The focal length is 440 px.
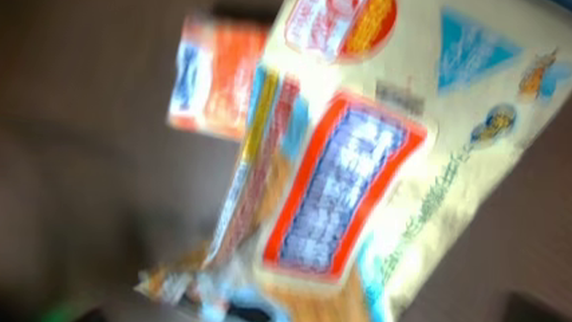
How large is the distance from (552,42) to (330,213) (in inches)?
4.09

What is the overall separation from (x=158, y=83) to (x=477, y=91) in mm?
170

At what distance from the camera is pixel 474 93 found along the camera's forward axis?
16.1 centimetres

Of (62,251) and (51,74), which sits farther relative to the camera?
(62,251)

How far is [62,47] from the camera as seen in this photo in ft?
0.87

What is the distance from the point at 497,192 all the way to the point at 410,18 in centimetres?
10.0

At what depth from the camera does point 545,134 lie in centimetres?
19.4

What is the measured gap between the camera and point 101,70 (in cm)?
26.1

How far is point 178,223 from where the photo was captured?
0.27 metres

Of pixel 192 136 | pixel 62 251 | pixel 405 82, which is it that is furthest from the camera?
pixel 62 251

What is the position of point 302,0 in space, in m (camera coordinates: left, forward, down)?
(-0.006, 0.158, -0.057)

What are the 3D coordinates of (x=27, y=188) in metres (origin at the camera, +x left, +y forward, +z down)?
(0.177, 0.300, 0.019)

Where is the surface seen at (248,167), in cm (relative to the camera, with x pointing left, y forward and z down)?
(1.5, 17.9, 0.3)

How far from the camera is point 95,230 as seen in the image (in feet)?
0.95

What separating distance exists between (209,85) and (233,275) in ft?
0.29

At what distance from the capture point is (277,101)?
6.73 inches

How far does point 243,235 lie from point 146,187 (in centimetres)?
10.7

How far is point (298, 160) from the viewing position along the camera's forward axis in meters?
0.18

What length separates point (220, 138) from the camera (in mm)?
245

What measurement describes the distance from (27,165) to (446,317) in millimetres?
281

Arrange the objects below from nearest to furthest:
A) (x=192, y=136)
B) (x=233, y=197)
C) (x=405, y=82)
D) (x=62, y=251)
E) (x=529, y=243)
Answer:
1. (x=405, y=82)
2. (x=233, y=197)
3. (x=529, y=243)
4. (x=192, y=136)
5. (x=62, y=251)

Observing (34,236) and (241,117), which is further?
(34,236)

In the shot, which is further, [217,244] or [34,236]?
[34,236]
